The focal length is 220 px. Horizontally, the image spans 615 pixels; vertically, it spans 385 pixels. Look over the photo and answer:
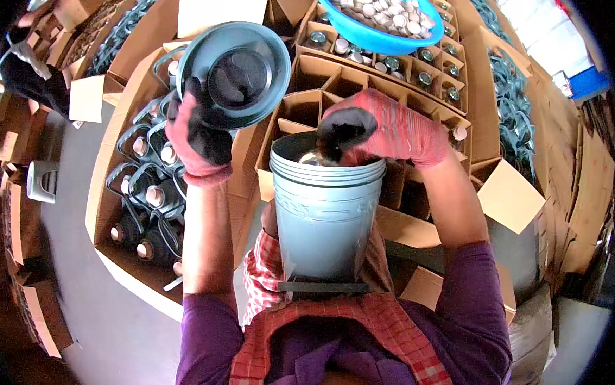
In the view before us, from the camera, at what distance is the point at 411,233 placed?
0.61 metres

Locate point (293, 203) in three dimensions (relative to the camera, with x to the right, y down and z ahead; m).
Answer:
(-0.014, 0.011, 0.216)

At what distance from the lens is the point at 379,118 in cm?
19.5

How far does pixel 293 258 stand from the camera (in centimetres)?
27.2

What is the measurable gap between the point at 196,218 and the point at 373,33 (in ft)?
1.93

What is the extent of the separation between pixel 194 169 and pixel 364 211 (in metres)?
0.19

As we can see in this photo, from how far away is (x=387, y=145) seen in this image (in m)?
0.20

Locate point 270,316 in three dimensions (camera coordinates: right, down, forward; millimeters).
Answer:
(-47, 162, 251)

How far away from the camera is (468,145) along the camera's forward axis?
21.07 inches

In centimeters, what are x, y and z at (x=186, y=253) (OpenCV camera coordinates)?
(-16.5, 8.4, 25.9)

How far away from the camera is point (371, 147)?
0.649ft

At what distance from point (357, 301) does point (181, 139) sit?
305 mm

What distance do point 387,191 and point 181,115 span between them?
0.49 m

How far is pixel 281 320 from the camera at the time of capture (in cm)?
22.0

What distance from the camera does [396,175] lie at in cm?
50.4

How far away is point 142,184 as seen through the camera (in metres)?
0.51
